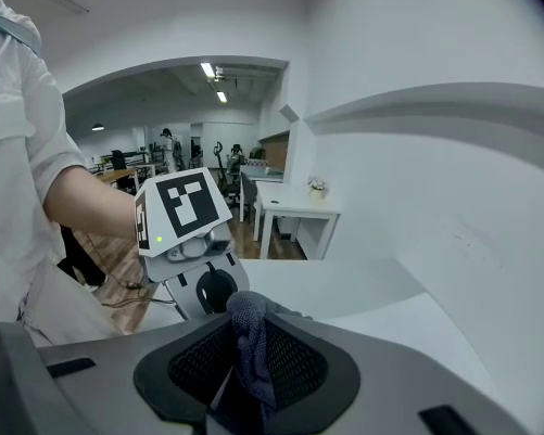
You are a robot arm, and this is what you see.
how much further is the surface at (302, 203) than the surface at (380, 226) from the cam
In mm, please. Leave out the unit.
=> 407
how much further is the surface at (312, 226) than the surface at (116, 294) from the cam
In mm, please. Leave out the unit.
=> 759
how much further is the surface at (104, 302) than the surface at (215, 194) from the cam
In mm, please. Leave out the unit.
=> 662
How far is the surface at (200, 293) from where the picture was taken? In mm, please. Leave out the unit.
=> 148
